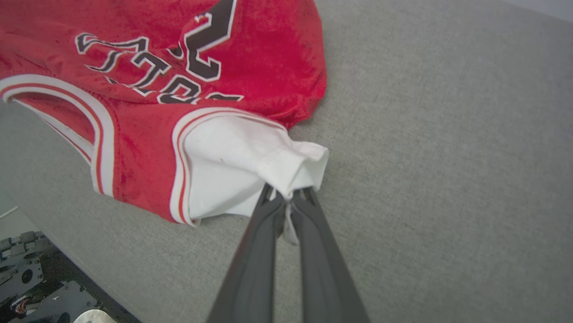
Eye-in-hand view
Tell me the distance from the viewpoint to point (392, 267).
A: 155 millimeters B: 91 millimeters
A
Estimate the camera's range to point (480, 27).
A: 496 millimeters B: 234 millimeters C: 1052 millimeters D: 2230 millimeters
B
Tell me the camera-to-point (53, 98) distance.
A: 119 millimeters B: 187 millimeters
B
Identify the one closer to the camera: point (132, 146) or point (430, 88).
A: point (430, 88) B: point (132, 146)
B
